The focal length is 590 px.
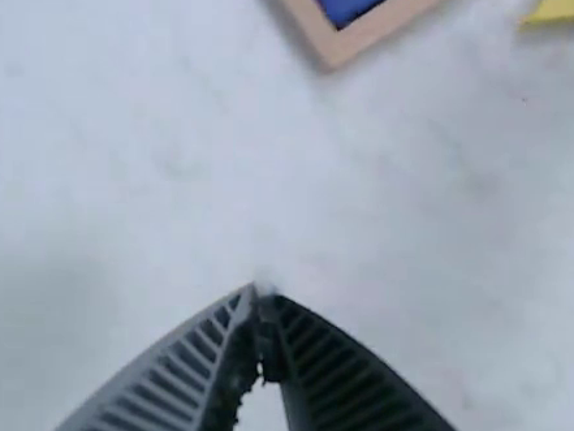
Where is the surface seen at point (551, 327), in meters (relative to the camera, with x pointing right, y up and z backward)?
(0.092, -0.039, -0.205)

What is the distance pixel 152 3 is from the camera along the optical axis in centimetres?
20.6

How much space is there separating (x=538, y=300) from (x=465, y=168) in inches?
2.06

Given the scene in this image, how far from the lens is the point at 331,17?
199mm

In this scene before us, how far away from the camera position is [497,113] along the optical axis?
0.671ft

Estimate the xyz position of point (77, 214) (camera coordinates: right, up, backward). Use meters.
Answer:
(-0.074, 0.001, -0.209)

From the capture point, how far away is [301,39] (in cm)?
20.6

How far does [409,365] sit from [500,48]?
0.115 meters

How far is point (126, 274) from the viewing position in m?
0.209

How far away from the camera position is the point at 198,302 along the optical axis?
0.686 ft

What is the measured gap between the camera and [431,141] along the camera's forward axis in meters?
0.205

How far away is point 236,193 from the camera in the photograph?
0.207 metres

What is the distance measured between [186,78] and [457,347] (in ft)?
0.439

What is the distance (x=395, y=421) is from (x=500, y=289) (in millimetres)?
128
